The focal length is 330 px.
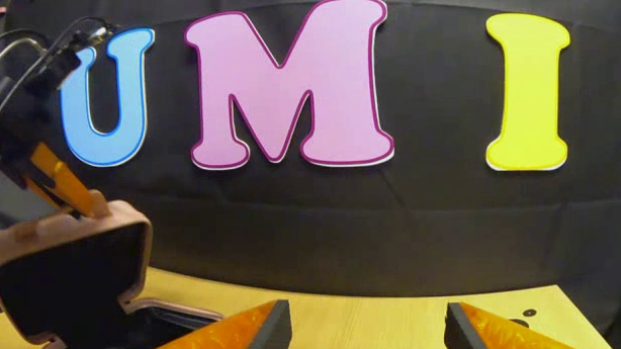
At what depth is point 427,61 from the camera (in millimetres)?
454

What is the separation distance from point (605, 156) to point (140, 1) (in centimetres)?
100.1

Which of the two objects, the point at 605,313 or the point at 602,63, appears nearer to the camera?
the point at 602,63

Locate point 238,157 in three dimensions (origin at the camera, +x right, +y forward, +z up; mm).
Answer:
(-127, 557, 33)

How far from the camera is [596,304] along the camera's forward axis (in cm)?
48.6

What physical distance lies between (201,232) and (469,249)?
531 millimetres

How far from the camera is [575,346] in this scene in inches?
12.43

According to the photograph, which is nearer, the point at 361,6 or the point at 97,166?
the point at 361,6

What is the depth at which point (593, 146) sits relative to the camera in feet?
1.37

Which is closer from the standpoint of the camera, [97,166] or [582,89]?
[582,89]

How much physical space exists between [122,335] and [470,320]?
609 mm

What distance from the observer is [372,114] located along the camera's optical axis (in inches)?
19.25

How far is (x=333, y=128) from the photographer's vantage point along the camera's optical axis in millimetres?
508

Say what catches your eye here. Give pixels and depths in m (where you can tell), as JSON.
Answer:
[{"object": "lid", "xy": [68, 277]}, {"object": "wooden table", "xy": [383, 335], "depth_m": 0.495}]

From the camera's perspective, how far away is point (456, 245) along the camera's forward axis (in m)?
0.53

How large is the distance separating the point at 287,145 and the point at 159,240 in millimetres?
423

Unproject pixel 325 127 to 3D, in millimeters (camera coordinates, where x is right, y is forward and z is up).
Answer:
(22, 510, 84)

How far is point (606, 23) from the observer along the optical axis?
13.91 inches
